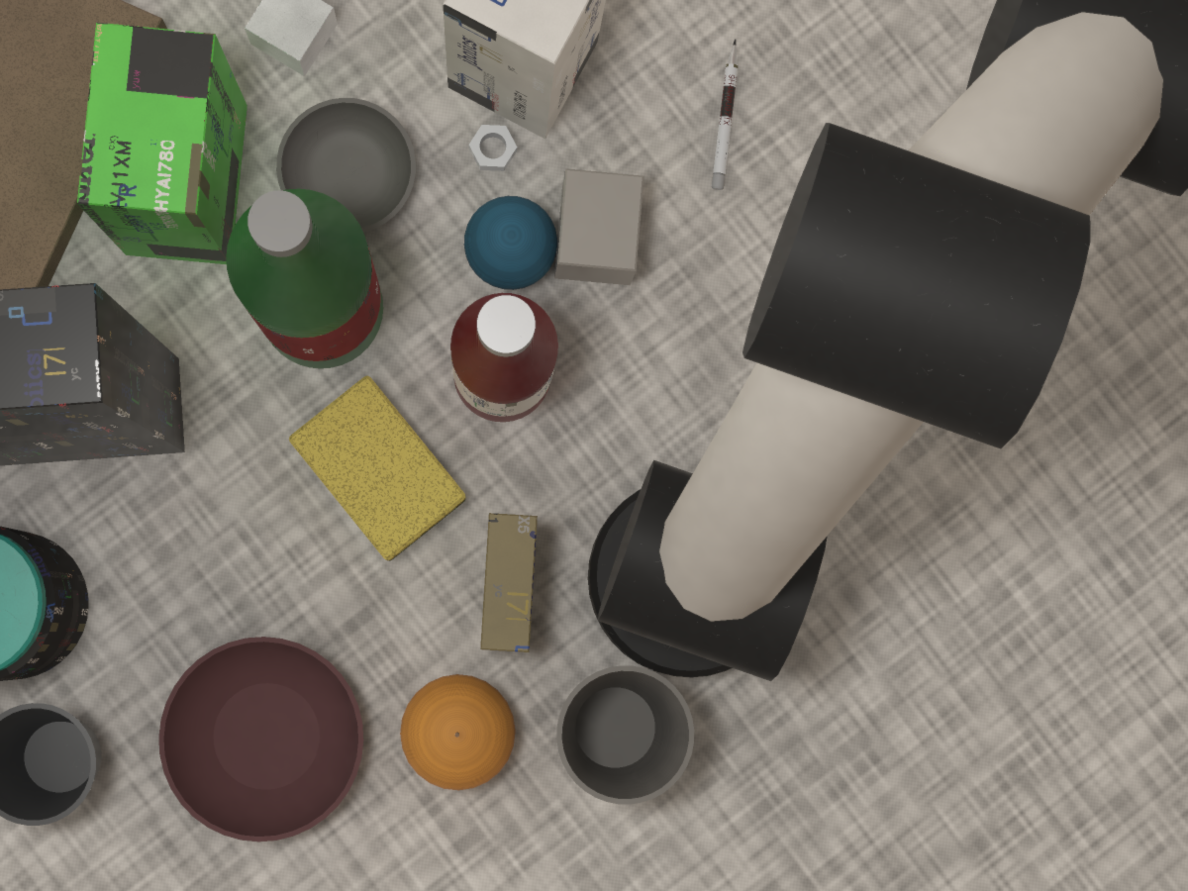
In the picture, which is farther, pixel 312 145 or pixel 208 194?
pixel 312 145

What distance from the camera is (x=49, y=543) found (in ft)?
4.524

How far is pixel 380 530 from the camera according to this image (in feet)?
4.575

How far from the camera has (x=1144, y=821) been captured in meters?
1.428

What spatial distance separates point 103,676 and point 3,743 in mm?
78

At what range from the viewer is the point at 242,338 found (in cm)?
142.5

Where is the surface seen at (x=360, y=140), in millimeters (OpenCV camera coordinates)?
(-144, -188, 1435)

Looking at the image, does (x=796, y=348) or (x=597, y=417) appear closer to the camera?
(x=796, y=348)

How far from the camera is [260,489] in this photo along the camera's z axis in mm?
1418

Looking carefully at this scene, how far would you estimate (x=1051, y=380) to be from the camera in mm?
1447

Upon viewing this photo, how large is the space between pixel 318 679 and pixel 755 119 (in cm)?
43.9

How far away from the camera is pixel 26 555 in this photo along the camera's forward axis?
1.274 metres

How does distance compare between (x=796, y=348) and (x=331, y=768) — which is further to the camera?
(x=331, y=768)

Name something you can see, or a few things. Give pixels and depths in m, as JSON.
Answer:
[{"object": "box", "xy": [509, 582], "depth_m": 1.331}]

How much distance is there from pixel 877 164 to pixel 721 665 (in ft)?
2.017

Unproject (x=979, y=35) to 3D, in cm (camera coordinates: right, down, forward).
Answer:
(24.3, -25.8, 146.3)

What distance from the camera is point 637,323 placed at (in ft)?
4.717

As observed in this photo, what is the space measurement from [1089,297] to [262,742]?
57.9 cm
